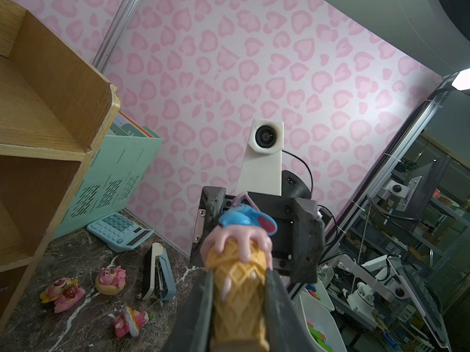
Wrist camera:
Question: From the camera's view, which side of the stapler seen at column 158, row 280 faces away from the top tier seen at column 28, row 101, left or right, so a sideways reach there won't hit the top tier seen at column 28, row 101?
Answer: Right.

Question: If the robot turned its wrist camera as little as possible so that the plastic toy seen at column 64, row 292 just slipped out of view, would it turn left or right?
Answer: Right.

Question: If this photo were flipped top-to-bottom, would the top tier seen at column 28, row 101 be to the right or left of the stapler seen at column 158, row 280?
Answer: Left.

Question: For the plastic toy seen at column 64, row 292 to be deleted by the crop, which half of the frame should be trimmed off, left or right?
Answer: Left.

